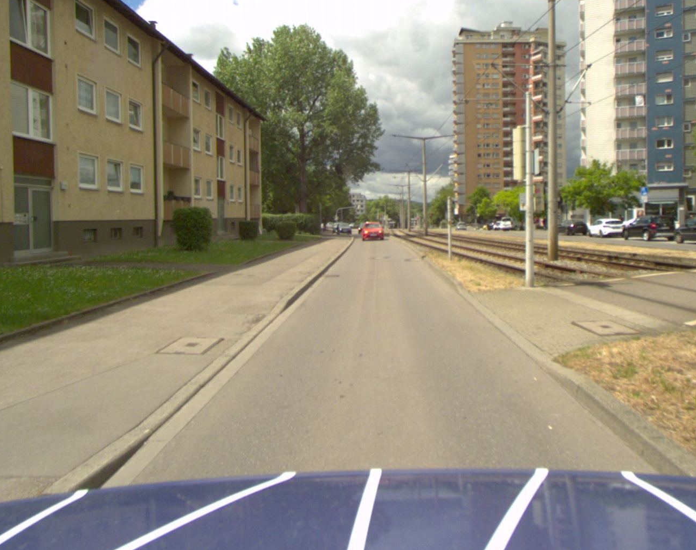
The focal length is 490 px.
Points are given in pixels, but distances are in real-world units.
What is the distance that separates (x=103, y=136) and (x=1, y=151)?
5.11 metres

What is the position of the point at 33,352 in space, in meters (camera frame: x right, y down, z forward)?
(-3.81, 0.92, 6.37)

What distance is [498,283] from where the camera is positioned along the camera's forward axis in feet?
34.2

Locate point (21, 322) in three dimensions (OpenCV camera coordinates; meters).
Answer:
(-4.69, 0.65, 7.52)

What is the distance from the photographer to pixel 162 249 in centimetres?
2126

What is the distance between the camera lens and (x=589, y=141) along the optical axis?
62.4 meters

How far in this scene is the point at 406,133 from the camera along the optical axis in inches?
1835

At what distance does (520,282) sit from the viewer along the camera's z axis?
10.7 metres

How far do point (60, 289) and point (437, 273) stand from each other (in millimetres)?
8870

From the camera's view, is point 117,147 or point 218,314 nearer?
point 218,314

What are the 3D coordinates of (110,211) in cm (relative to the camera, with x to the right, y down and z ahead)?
(-912, -253, 1951)

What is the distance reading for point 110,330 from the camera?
7.62m

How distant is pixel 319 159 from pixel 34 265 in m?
34.9

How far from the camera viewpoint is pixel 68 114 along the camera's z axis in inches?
657

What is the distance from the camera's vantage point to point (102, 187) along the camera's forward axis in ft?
61.9

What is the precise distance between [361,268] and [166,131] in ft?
51.8

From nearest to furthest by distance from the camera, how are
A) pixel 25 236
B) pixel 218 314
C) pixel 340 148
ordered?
1. pixel 218 314
2. pixel 25 236
3. pixel 340 148

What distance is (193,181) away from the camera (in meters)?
26.8

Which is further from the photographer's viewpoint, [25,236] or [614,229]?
[614,229]

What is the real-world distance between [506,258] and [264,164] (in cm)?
3374

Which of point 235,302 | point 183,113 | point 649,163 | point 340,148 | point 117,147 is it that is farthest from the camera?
point 649,163

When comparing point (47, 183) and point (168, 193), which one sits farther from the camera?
point (168, 193)

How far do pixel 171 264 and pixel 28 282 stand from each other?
18.1 feet
